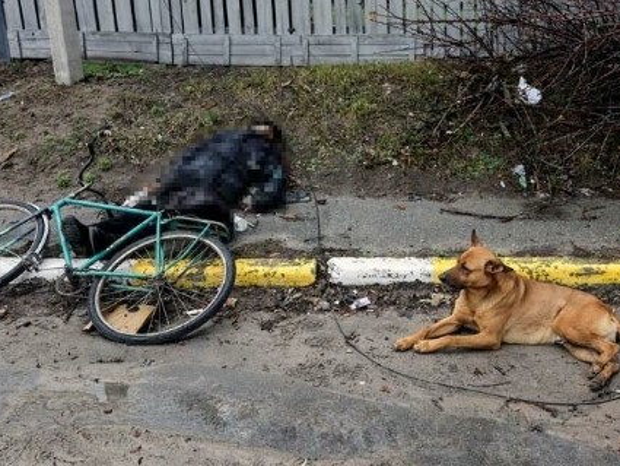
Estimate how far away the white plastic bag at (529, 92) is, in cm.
677.3
